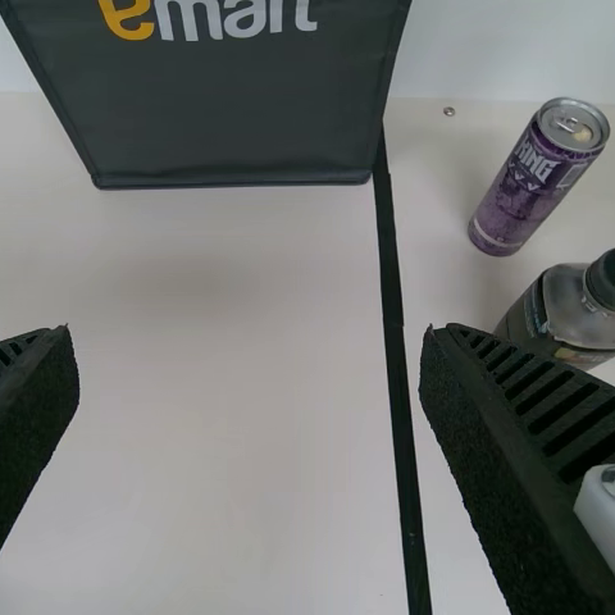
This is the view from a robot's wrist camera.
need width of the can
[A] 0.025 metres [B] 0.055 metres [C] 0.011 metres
[B] 0.055 metres
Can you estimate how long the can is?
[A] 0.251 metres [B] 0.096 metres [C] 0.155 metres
[C] 0.155 metres
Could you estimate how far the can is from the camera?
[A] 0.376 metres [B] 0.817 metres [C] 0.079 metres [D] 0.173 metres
[A] 0.376 metres
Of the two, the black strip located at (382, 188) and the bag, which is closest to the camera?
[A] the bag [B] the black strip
[A] the bag
